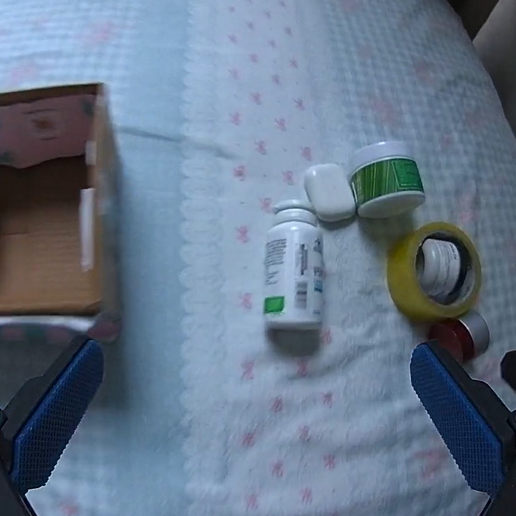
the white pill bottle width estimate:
5 centimetres
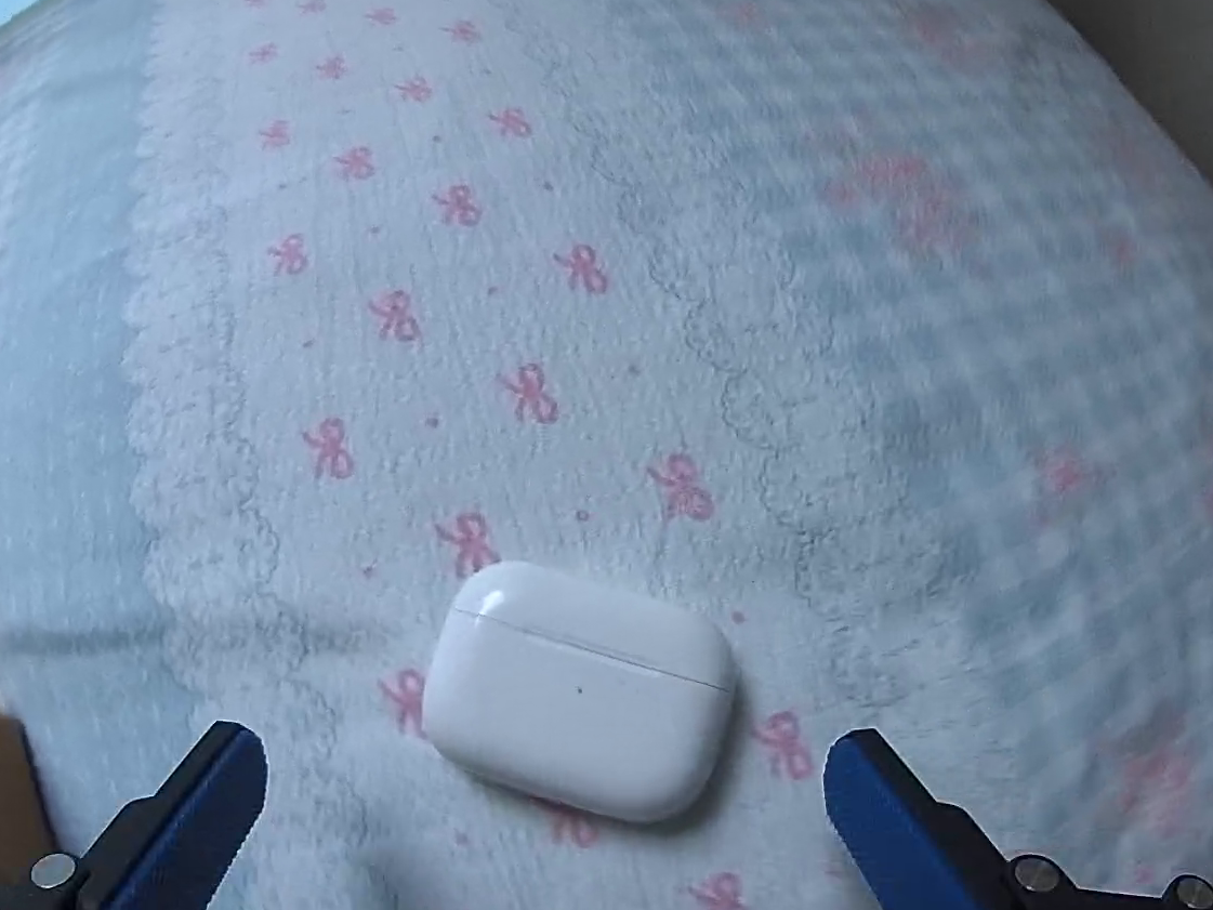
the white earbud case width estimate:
6 centimetres
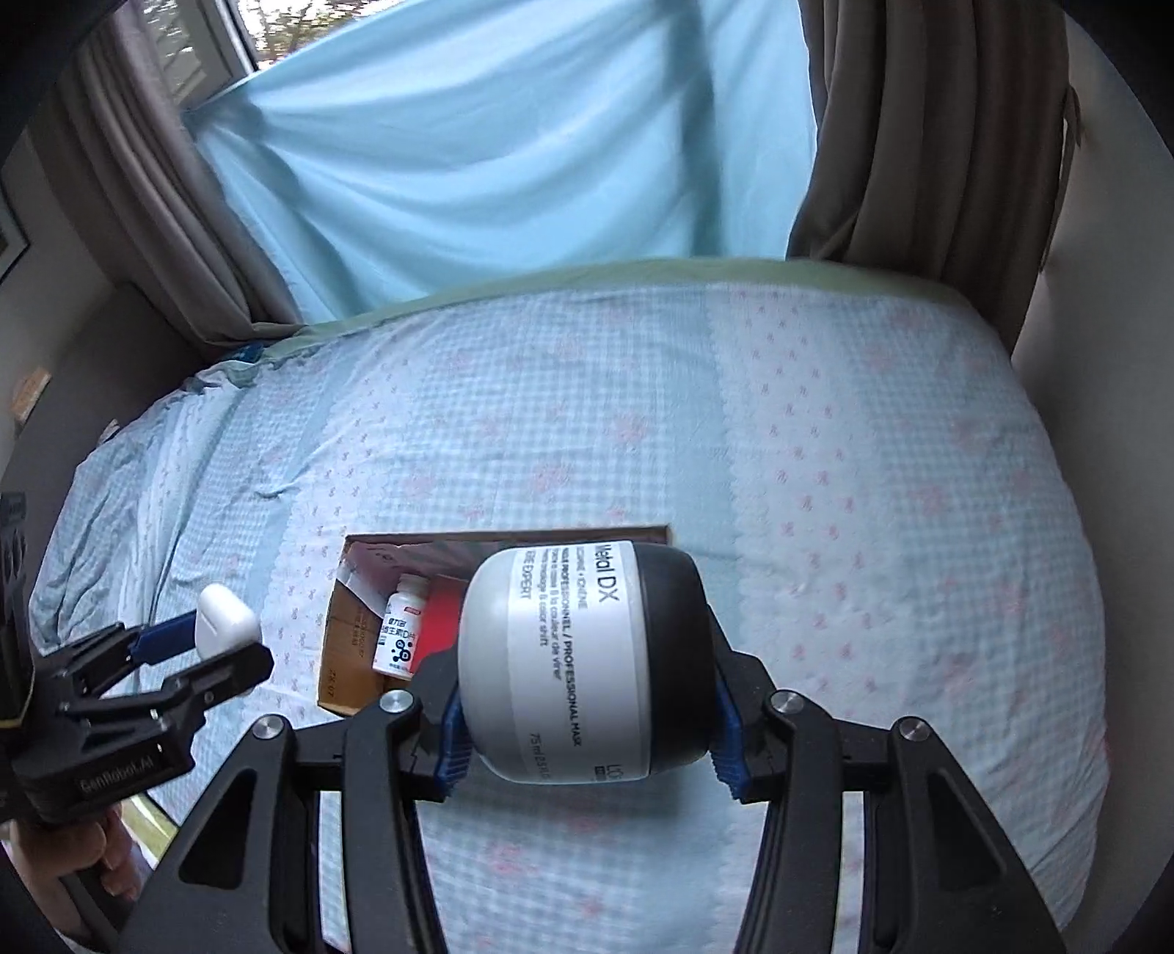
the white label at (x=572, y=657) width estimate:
2 centimetres
